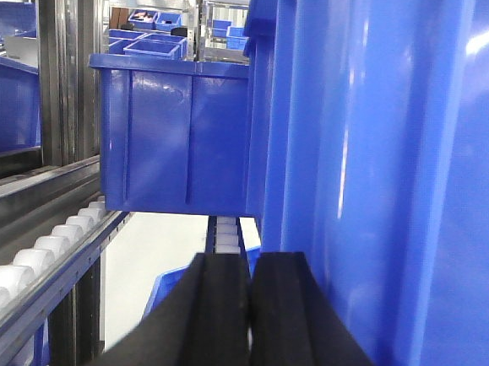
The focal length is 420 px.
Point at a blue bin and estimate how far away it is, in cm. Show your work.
Position in the image: (176, 116)
Edge pixels: (164, 211), (171, 61)
Apparent size = sqrt((171 - 164)^2 + (211 - 61)^2) = 150 px
Actual size ≈ 18.3 cm
Distance = focal length * actual size / apparent size = 420 * 18.3 / 150 = 51.2 cm
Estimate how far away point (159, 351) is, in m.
0.073
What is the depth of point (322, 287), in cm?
12.9
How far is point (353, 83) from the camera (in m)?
0.115
